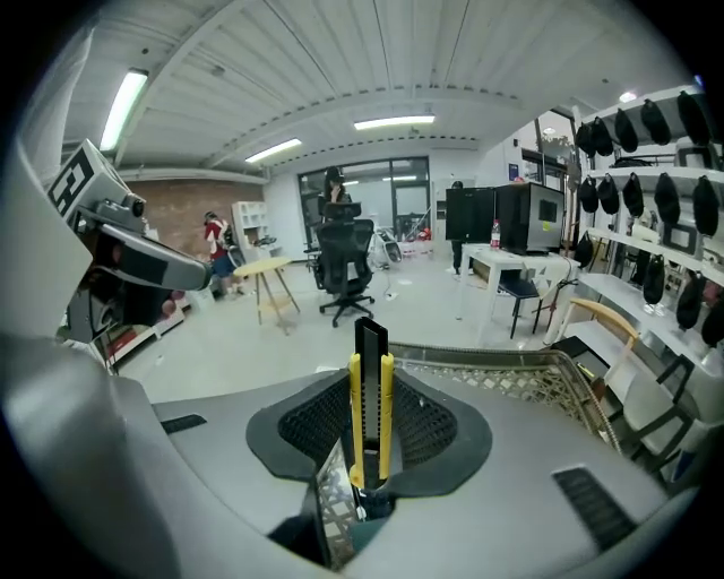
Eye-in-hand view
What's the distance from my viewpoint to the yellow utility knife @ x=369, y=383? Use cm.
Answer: 10.7 cm
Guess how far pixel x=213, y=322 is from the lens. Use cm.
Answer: 184.6 cm
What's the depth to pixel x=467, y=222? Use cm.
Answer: 123.6 cm
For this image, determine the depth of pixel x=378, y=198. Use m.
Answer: 3.951 m
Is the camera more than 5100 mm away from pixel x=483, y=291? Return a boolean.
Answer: False
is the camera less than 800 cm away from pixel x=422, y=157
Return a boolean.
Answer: True
